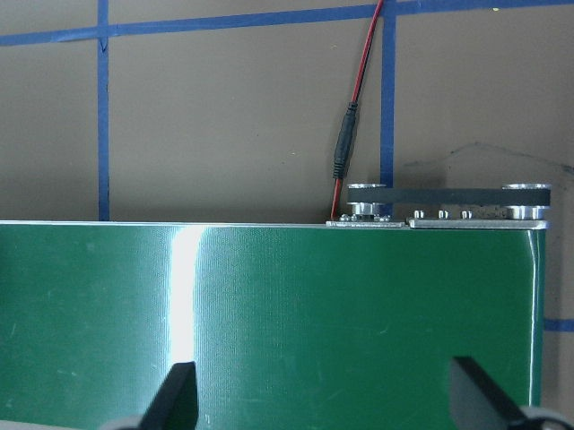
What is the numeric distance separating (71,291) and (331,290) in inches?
7.47

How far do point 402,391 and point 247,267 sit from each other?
0.417 ft

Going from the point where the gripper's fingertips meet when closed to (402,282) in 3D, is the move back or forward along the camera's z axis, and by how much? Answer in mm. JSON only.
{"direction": "forward", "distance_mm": 101}

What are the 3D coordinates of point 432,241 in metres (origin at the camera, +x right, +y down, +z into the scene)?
(0.086, 0.018, 0.255)

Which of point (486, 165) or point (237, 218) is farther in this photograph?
point (237, 218)

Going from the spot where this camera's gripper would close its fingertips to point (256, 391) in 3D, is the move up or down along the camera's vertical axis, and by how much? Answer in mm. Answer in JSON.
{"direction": "down", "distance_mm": 62}

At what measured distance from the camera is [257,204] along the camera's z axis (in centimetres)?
33.9

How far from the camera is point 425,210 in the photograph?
11.85 inches

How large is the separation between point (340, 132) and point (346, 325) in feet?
0.48

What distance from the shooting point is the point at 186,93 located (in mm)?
347

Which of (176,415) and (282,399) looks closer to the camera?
(176,415)

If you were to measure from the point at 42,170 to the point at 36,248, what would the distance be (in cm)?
10.0

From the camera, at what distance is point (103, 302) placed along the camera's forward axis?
0.979 ft

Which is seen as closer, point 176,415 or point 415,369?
point 176,415

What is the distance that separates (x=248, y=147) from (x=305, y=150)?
47 millimetres

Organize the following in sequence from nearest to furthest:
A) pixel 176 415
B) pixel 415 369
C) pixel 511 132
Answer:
pixel 176 415
pixel 415 369
pixel 511 132

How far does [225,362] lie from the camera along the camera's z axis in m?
0.28

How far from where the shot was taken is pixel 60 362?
12.02 inches

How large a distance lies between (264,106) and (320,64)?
56 mm

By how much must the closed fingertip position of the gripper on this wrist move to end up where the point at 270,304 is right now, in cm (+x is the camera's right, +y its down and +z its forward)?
(-2.6, 0.1, 11.7)

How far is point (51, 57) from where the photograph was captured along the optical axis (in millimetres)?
367

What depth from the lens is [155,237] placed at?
0.29 m

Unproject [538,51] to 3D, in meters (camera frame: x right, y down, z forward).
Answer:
(0.179, -0.117, 0.300)

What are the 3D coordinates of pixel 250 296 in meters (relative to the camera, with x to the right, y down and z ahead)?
(-0.028, 0.056, 0.279)

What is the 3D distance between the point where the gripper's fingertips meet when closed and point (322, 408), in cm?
13.2

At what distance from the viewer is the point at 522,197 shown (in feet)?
0.80

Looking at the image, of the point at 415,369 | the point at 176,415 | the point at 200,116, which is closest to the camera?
the point at 176,415
